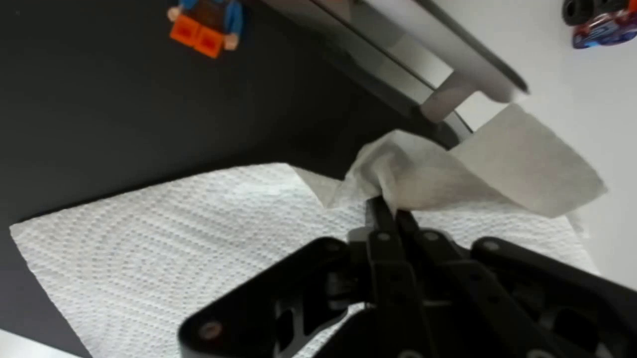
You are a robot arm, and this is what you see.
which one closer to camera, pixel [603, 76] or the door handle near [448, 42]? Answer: the door handle near [448, 42]
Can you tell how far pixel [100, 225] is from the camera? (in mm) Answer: 166 millimeters
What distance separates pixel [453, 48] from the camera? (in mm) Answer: 138 millimeters
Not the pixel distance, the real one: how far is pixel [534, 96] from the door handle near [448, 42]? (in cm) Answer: 27.8 centimeters
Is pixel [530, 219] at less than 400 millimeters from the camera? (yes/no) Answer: yes
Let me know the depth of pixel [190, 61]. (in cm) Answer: 13.9 centimeters
